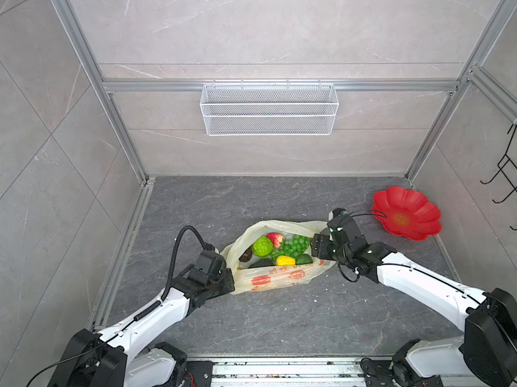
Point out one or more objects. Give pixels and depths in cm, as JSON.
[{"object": "white wire mesh basket", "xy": [235, 113], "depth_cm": 90.1}, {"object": "black wire hook rack", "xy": [509, 167], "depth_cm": 77.4}]
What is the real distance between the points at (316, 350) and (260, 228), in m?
0.388
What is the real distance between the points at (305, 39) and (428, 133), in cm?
62.4
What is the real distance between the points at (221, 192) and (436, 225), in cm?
83.3
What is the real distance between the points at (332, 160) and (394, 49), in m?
0.465
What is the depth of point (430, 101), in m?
1.002
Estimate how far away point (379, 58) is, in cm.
88.5
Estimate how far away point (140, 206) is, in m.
1.162
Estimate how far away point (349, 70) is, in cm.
91.7
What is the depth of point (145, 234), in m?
1.047
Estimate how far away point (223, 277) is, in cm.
78.7
